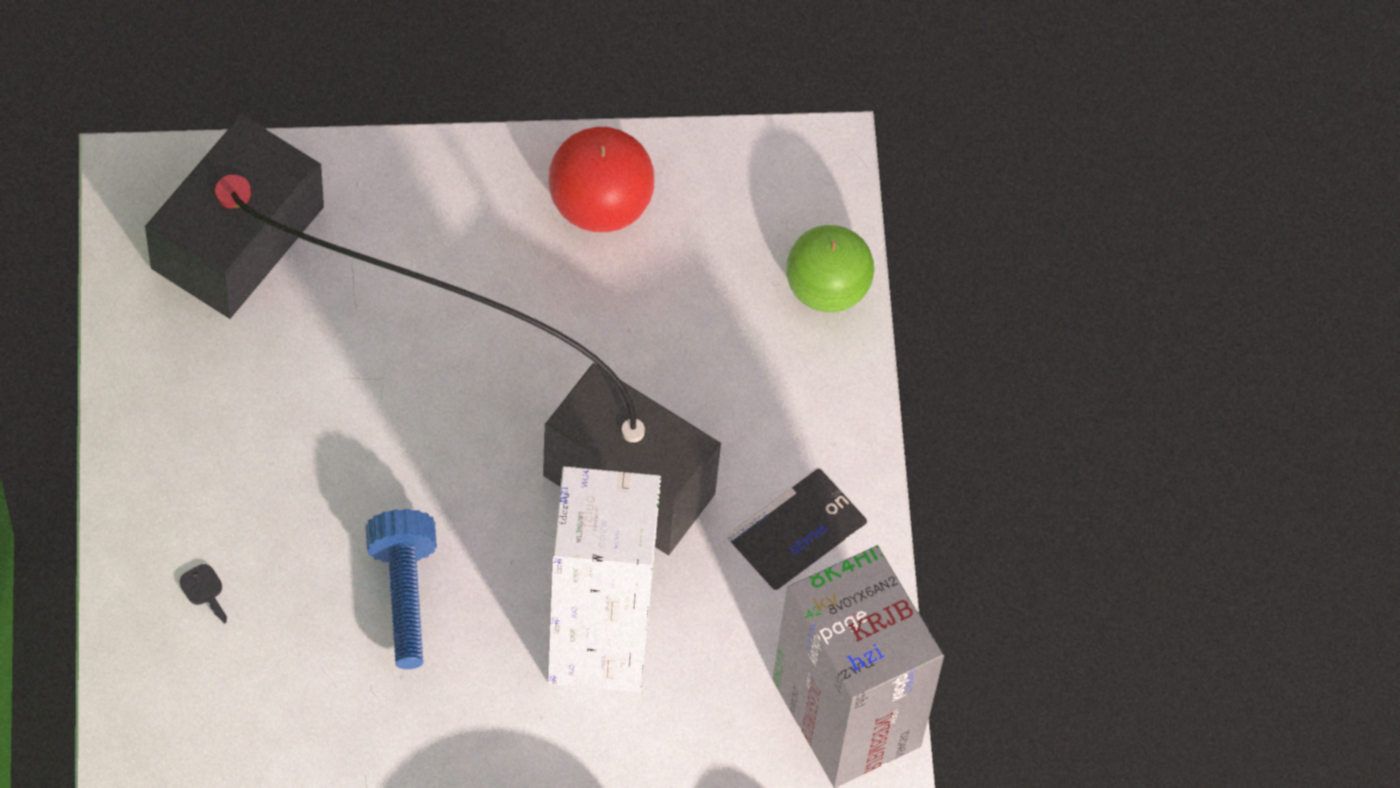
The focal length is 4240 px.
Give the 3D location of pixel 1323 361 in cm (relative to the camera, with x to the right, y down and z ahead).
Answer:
(56.3, -2.9, 383.4)

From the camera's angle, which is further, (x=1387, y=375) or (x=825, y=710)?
(x=1387, y=375)

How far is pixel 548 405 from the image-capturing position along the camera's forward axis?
2990mm

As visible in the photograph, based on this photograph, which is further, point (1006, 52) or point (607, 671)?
point (1006, 52)

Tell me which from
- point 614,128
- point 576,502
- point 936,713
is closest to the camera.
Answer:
point 576,502

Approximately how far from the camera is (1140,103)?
394.8 cm

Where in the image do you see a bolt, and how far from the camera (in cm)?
(402, 554), 289.7 cm

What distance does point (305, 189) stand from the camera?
299.7 centimetres

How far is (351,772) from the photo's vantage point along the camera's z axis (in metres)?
2.858

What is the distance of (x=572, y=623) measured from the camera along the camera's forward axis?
9.185 ft

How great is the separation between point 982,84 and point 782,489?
3.487 ft

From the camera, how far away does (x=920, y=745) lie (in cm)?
288.1

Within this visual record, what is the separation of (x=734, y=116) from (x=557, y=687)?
0.471 meters

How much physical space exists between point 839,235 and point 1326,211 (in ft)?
3.366

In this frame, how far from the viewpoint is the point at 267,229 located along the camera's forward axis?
2973 millimetres

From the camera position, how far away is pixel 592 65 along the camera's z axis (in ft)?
12.924

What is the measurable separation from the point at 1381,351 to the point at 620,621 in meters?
1.260

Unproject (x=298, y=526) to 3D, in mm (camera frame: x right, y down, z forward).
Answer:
(-278, 92, 2939)
